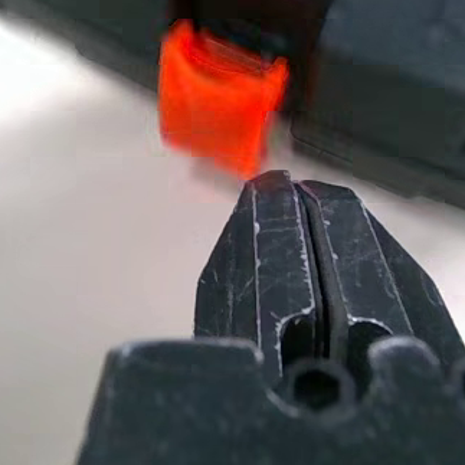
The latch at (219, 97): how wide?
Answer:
approximately 0.029 m
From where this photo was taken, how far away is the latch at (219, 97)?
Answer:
approximately 0.128 m
